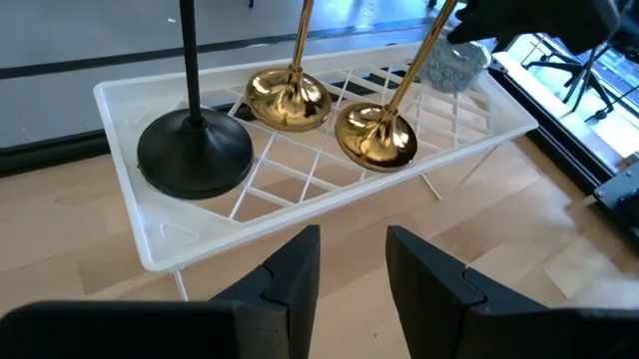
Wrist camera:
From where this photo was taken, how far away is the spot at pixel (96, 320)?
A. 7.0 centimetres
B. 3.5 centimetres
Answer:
B
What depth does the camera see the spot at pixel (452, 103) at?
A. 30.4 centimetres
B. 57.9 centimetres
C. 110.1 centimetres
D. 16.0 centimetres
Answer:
A
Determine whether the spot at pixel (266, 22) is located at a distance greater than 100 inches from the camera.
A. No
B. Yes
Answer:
A
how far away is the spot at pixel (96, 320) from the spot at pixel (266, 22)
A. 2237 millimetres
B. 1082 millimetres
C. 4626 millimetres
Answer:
A
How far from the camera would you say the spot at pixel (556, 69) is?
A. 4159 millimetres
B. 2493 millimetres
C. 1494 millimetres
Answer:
B
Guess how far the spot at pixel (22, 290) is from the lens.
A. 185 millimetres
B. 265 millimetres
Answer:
B
